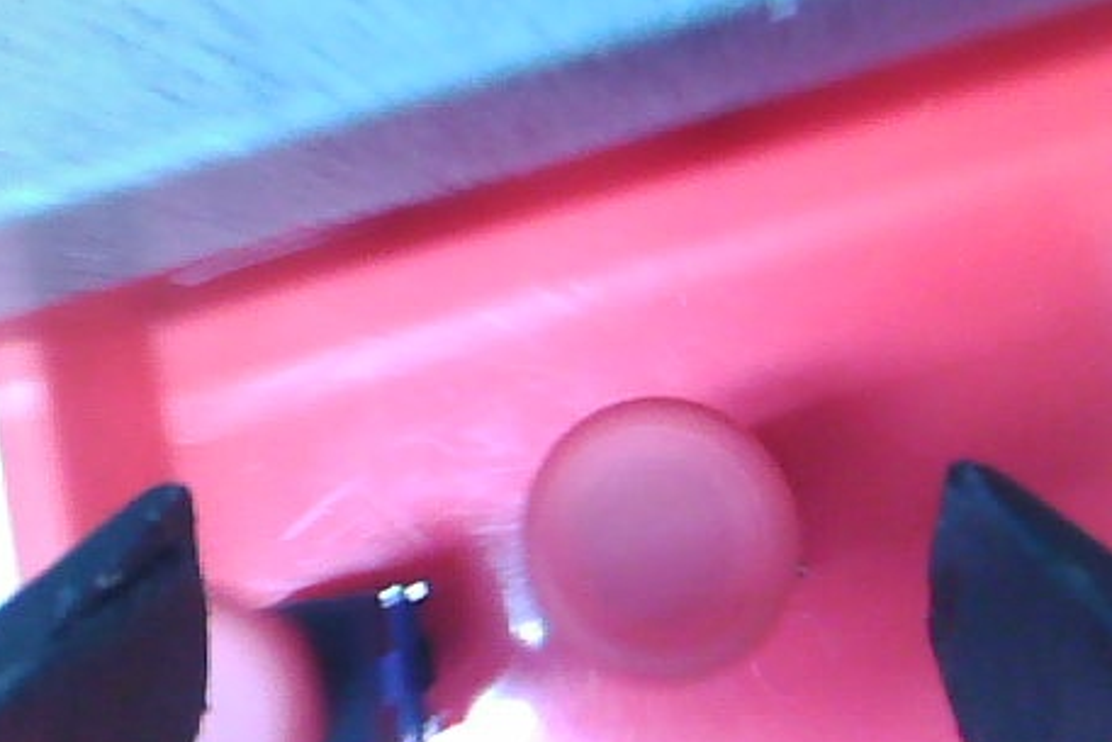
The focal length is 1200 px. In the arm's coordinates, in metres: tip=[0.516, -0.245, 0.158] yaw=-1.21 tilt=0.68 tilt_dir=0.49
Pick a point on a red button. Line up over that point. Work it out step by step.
Red button: pixel (663, 531)
Going straight down, the gripper lands at: (630, 585)
Gap right in the picture ~ 0.005 m
Gap up in the picture ~ 0.007 m
Picture right, in the arm's axes = (cos(yaw), sin(yaw)) = (cos(-1.21), sin(-1.21)) = (0.353, -0.936)
Picture up, in the arm's axes = (-sin(yaw), cos(yaw)) = (0.936, 0.353)
Move = gap right * picture right + gap up * picture up = 0.005 * (0.353, -0.936) + 0.007 * (0.936, 0.353) = (0.008, -0.002) m
New position = tip + move = (0.516, -0.245) + (0.008, -0.002) = (0.524, -0.247) m
Length of the move = sqrt(0.008**2 + (-0.002)**2) = 0.008 m
Lined up before the move (within 0.02 m)? 0.008 < 0.02, so yes
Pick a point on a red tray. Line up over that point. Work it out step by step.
Red tray: pixel (1011, 268)
Going straight down, the gripper lands at: (630, 585)
Gap right in the picture ~ 0.072 m
Gap up in the picture ~ 0.061 m
Picture right, in the arm's axes = (cos(yaw), sin(yaw)) = (cos(-1.21), sin(-1.21)) = (0.353, -0.936)
Picture up, in the arm's axes = (-sin(yaw), cos(yaw)) = (0.936, 0.353)
Move = gap right * picture right + gap up * picture up = 0.072 * (0.353, -0.936) + 0.061 * (0.936, 0.353) = (0.083, -0.046) m
New position = tip + move = (0.516, -0.245) + (0.083, -0.046) = (0.599, -0.291) m
Length of the move = sqrt(0.083**2 + (-0.046)**2) = 0.095 m
Lined up before the move (within 0.02 m)? 0.095 >= 0.02, so no
